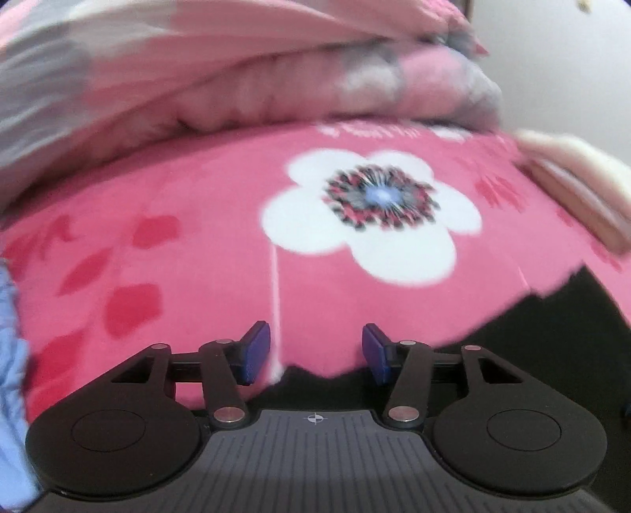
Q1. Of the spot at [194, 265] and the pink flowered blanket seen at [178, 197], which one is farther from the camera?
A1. pink flowered blanket seen at [178, 197]

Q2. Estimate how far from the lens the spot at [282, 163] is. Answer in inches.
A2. 13

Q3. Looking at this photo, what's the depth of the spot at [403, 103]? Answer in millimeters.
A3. 488

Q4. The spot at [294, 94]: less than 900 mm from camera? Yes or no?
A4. Yes

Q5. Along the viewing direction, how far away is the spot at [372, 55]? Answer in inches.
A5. 17

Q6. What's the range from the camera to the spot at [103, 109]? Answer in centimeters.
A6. 24

